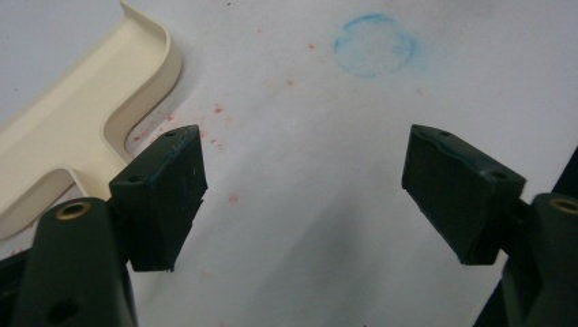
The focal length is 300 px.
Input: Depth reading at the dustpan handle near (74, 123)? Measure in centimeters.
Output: 20.3
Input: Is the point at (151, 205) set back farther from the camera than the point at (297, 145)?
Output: No.
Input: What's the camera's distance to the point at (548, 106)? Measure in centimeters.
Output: 13.4
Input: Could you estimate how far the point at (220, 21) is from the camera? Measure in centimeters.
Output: 21.4
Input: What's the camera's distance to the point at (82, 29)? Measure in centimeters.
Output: 25.4
